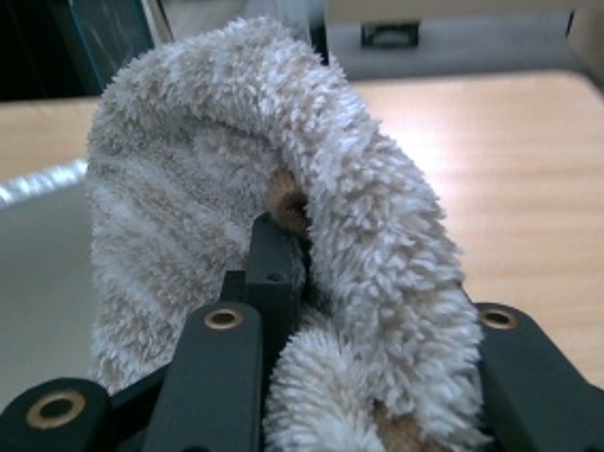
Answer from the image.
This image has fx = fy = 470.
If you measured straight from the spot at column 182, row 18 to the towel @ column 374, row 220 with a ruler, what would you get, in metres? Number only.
3.095
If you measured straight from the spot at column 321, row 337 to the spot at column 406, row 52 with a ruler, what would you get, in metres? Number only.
2.223
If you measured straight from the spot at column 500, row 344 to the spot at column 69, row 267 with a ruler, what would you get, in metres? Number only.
0.287
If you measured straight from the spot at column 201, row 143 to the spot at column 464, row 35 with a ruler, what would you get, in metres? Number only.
2.389
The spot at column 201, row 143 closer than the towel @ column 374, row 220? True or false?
False
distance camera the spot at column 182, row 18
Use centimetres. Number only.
279.8
